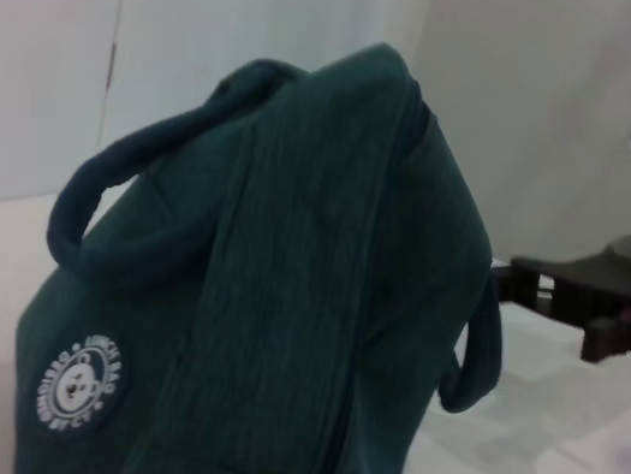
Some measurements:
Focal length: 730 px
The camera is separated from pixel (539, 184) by 1354 mm.
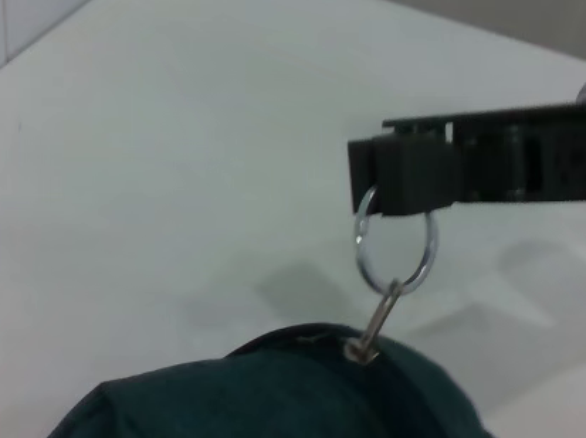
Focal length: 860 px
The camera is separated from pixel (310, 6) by 734 mm.
